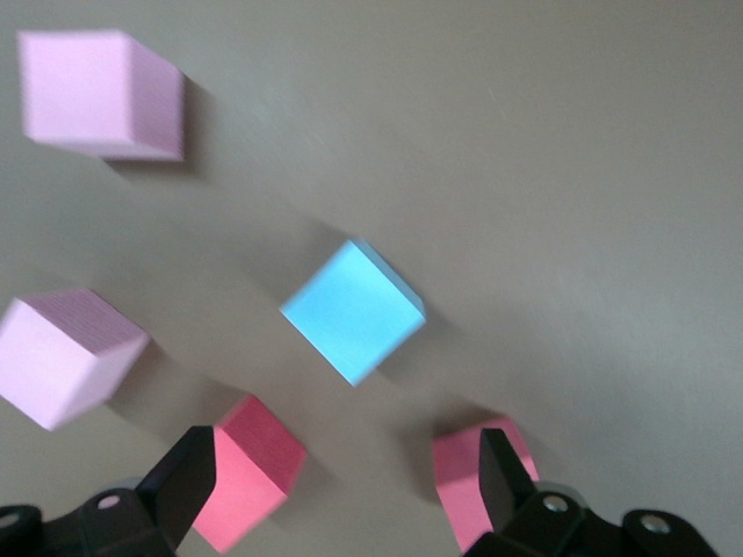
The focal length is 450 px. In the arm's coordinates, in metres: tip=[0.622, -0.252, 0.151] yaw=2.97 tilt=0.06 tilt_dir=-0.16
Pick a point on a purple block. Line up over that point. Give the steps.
Purple block: pixel (67, 347)
Going straight down, the gripper lands at: (368, 375)
Error right in the image: about -0.187 m
Error up in the image: about 0.015 m
Image right, in the arm's axes = (cos(yaw), sin(yaw)) = (cos(2.97), sin(2.97)) = (-0.985, 0.171)
Image up, in the arm's axes = (-sin(yaw), cos(yaw)) = (-0.171, -0.985)
Move = error right * image right + error up * image up = -0.187 * (-0.985, 0.171) + 0.015 * (-0.171, -0.985) = (0.182, -0.047) m
New position = tip + move = (0.622, -0.252) + (0.182, -0.047) = (0.804, -0.299) m
Length of the move = sqrt(0.182^2 + (-0.047)^2) = 0.188 m
Lined up before the move (within 0.02 m)? 0.188 >= 0.02, so no
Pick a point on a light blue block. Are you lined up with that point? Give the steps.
Light blue block: pixel (354, 310)
Going straight down, the gripper lands at: (368, 375)
Error right in the image: about -0.008 m
Error up in the image: about 0.038 m
Image right, in the arm's axes = (cos(yaw), sin(yaw)) = (cos(2.97), sin(2.97)) = (-0.985, 0.171)
Image up, in the arm's axes = (-sin(yaw), cos(yaw)) = (-0.171, -0.985)
Move = error right * image right + error up * image up = -0.008 * (-0.985, 0.171) + 0.038 * (-0.171, -0.985) = (0.001, -0.039) m
New position = tip + move = (0.622, -0.252) + (0.001, -0.039) = (0.623, -0.291) m
Length of the move = sqrt(0.001^2 + (-0.039)^2) = 0.039 m
Lined up (within 0.02 m)? 0.039 >= 0.02, so no
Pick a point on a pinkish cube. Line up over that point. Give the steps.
Pinkish cube: pixel (457, 449)
Going straight down, the gripper lands at: (368, 375)
Error right in the image: about 0.056 m
Error up in the image: about -0.063 m
Image right, in the arm's axes = (cos(yaw), sin(yaw)) = (cos(2.97), sin(2.97)) = (-0.985, 0.171)
Image up, in the arm's axes = (-sin(yaw), cos(yaw)) = (-0.171, -0.985)
Move = error right * image right + error up * image up = 0.056 * (-0.985, 0.171) + (-0.063) * (-0.171, -0.985) = (-0.044, 0.072) m
New position = tip + move = (0.622, -0.252) + (-0.044, 0.072) = (0.578, -0.180) m
Length of the move = sqrt((-0.044)^2 + 0.072^2) = 0.084 m
Lined up before the move (within 0.02 m)? 0.084 >= 0.02, so no
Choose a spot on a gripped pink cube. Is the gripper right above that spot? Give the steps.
Gripped pink cube: pixel (101, 95)
Going straight down, the gripper lands at: (368, 375)
Error right in the image: about -0.151 m
Error up in the image: about 0.164 m
Image right, in the arm's axes = (cos(yaw), sin(yaw)) = (cos(2.97), sin(2.97)) = (-0.985, 0.171)
Image up, in the arm's axes = (-sin(yaw), cos(yaw)) = (-0.171, -0.985)
Move = error right * image right + error up * image up = -0.151 * (-0.985, 0.171) + 0.164 * (-0.171, -0.985) = (0.121, -0.187) m
New position = tip + move = (0.622, -0.252) + (0.121, -0.187) = (0.743, -0.439) m
Length of the move = sqrt(0.121^2 + (-0.187)^2) = 0.223 m
Lined up (within 0.02 m)? 0.223 >= 0.02, so no
